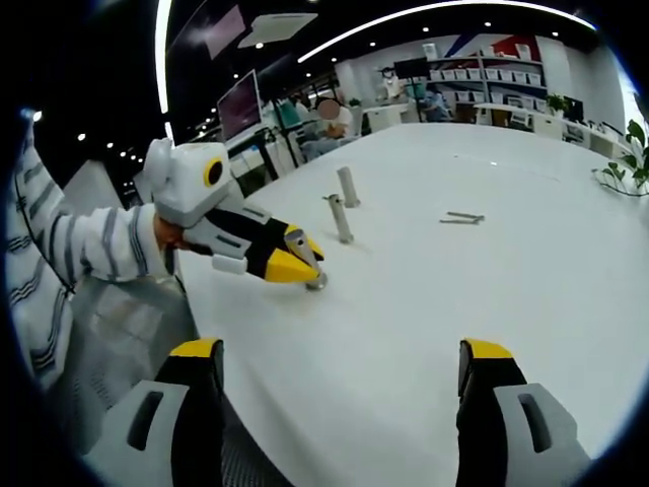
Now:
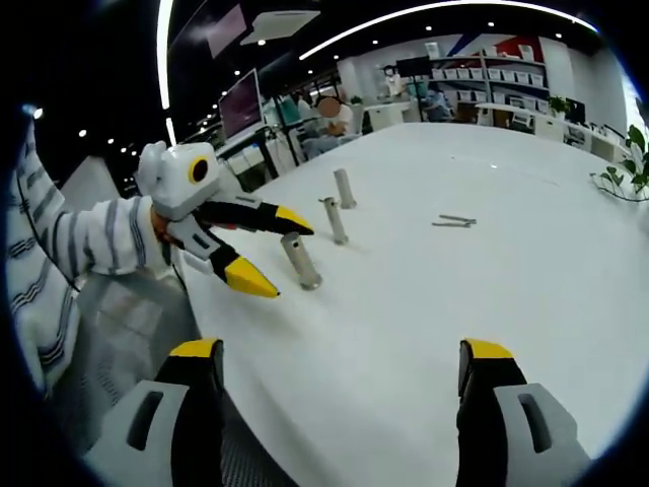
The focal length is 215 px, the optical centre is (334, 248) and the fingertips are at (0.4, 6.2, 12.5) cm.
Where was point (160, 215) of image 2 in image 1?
[168, 222]
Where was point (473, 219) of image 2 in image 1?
[481, 216]
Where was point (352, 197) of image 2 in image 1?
[356, 196]
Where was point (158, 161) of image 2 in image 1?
[168, 159]
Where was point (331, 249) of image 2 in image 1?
[336, 248]
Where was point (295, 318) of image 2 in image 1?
[299, 318]
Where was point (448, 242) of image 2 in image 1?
[454, 239]
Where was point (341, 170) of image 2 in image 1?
[344, 169]
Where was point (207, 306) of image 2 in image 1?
[207, 307]
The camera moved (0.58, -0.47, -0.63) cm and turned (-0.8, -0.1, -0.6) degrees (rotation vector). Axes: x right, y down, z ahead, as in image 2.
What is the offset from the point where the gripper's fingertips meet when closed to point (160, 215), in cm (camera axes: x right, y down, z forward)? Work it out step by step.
Match in image 1: (168, 222)
Lens distortion: too large to triangulate
Depth ≈ 17.6 cm
Right of the camera ≈ -19.0 cm
Down from the camera ≈ -3.5 cm
Offset = (right, down, depth) − fingertips = (-19.0, -3.5, 17.6) − (0.4, 6.2, 12.5) = (-19.4, -9.7, 5.1) cm
If I closed now, would that point be between the fingertips? no
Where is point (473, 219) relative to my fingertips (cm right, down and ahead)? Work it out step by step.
Match in image 1: (481, 216)
Lens distortion: too large to triangulate
Depth ≈ 24.2 cm
Right of the camera ≈ 18.4 cm
Down from the camera ≈ -3.8 cm
Offset = (right, down, depth) − fingertips = (18.4, -3.8, 24.2) − (0.4, 6.2, 12.5) = (18.0, -10.0, 11.7) cm
If I closed now, would that point be between the fingertips? no
